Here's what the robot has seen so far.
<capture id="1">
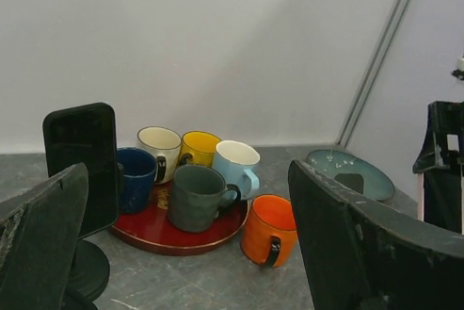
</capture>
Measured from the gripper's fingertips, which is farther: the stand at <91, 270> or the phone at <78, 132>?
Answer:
the stand
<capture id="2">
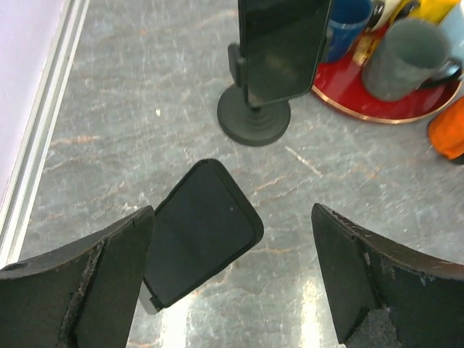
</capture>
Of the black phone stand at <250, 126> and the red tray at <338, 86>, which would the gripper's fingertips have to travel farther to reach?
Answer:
the red tray
